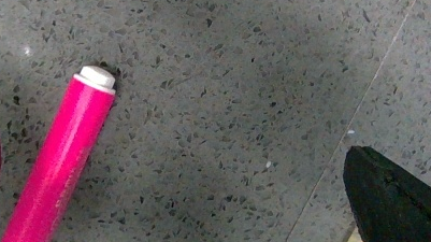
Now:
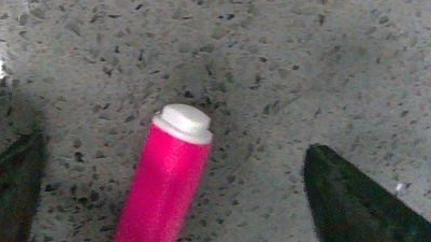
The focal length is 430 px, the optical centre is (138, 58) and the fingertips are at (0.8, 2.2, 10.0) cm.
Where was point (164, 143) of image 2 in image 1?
[80, 94]
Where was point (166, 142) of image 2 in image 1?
[81, 93]
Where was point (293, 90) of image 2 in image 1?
[185, 73]
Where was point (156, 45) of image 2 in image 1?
[83, 24]
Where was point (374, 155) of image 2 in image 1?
[248, 134]
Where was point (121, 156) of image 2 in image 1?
[48, 103]
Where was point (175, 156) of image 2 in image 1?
[87, 103]
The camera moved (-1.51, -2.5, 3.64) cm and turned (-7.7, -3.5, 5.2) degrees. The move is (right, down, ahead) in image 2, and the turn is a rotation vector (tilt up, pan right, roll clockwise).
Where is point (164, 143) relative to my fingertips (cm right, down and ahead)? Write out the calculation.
Same point in image 1: (80, 94)
Lens distortion: small
Without the rotation = (80, 94) rotated by (7.7, 3.5, -5.2) degrees = (108, 40)
Parallax in y = 40 − 143 = -103 px
Pixels from centre = 40 − 58 = -18 px
Depth = (focal length × move down − pixels from centre × move ahead) ÷ parallax = (430 × (-2.5) − (-18) × 3.64) ÷ (-103) = (-1075 − (-65.52)) ÷ (-103) = -1009.48 ÷ (-103) = 9.8 cm
Right of the camera = (x − centre x) × depth ÷ focal length = (164 − 138) × 9.8 ÷ 430 = 0.6 cm
Down from the camera = (y − centre y) × depth ÷ focal length = (143 − 58) × 9.8 ÷ 430 = 1.9 cm
Offset = (right, down, depth) − fingertips = (0.6, 1.9, 9.8) − (0.8, 2.2, 10.0) = (-0.2, -0.3, -0.2) cm
Between the fingers? yes
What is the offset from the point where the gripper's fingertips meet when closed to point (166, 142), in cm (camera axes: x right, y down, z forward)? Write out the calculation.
Same point in image 1: (81, 93)
Lens distortion: small
Without the rotation = (81, 93) rotated by (7.7, 3.5, -5.2) degrees = (108, 39)
Parallax in y = 39 − 142 = -103 px
Pixels from centre = 39 − 58 = -19 px
Depth = (focal length × move down − pixels from centre × move ahead) ÷ parallax = (430 × (-2.5) − (-19) × 3.64) ÷ (-103) = (-1075 − (-69.16)) ÷ (-103) = -1005.84 ÷ (-103) = 9.8 cm
Right of the camera = (x − centre x) × depth ÷ focal length = (166 − 138) × 9.8 ÷ 430 = 0.6 cm
Down from the camera = (y − centre y) × depth ÷ focal length = (142 − 58) × 9.8 ÷ 430 = 1.9 cm
Offset = (right, down, depth) − fingertips = (0.6, 1.9, 9.8) − (0.8, 2.2, 10.0) = (-0.2, -0.3, -0.2) cm
Between the fingers? yes
